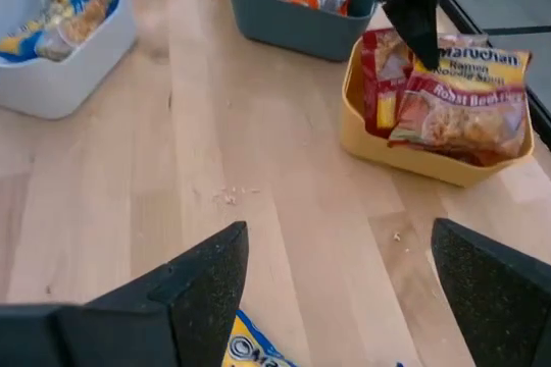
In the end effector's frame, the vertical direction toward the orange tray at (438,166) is down.
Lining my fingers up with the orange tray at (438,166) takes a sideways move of 14 centimeters to the right.
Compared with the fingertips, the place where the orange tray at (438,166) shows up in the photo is higher.
